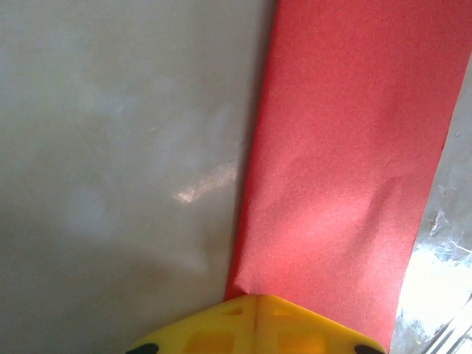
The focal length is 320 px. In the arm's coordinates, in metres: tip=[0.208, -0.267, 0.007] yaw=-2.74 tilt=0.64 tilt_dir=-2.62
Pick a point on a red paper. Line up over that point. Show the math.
Red paper: pixel (355, 161)
Spot straight below the gripper: (254, 310)
Error right in the picture ≈ 0.038 m
Error up in the picture ≈ 0.040 m
Picture right, in the arm's axes = (cos(yaw), sin(yaw)) = (cos(-2.74), sin(-2.74)) = (-0.920, -0.391)
Picture up, in the arm's axes = (-sin(yaw), cos(yaw)) = (0.391, -0.920)
Move = error right * picture right + error up * picture up = 0.038 * (-0.920, -0.391) + 0.040 * (0.391, -0.920) = (-0.019, -0.052) m
Target = tip + move = (0.208, -0.267) + (-0.019, -0.052) = (0.189, -0.319) m
Length of the move = sqrt((-0.019)^2 + (-0.052)^2) = 0.055 m
Lined up already (within 0.02 m)? 0.055 >= 0.02, so no
